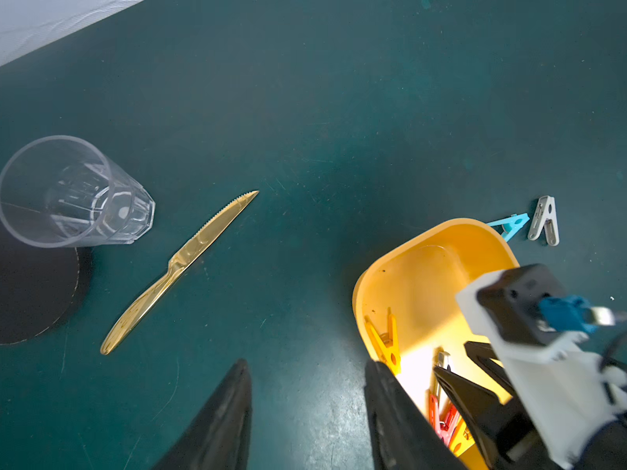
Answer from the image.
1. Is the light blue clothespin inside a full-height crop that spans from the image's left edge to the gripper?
no
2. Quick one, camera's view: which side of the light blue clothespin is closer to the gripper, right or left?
left
